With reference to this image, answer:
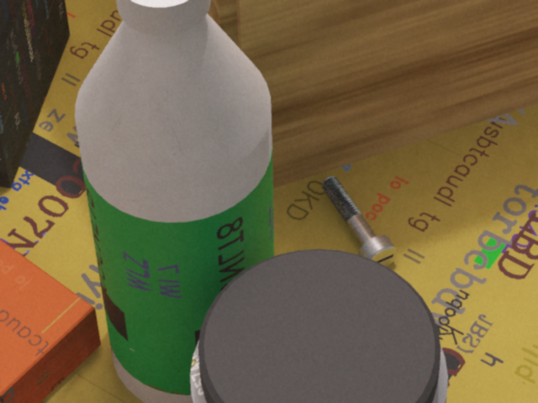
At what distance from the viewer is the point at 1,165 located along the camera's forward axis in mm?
768

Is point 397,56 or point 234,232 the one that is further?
point 397,56

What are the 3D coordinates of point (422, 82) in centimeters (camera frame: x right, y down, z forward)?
(6.5, -5.1, 76.2)

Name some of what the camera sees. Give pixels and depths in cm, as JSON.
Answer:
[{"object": "bolt", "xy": [359, 224], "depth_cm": 75.2}]

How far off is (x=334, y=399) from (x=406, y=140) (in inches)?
8.91

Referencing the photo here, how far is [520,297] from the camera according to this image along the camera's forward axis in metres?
0.74

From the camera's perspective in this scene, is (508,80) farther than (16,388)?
Yes

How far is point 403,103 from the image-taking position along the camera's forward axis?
2.519ft

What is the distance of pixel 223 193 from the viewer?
0.60m

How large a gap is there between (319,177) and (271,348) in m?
0.19

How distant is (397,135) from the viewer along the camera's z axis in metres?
0.78

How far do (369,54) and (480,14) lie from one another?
5.0cm

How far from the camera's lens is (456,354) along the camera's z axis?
725mm

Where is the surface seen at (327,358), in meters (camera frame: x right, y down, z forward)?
(0.019, 0.053, 0.596)

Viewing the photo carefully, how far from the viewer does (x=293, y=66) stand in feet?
2.37

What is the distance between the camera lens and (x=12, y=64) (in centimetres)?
75.2

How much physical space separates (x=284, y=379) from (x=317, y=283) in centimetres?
4.0

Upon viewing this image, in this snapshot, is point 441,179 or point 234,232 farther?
point 441,179
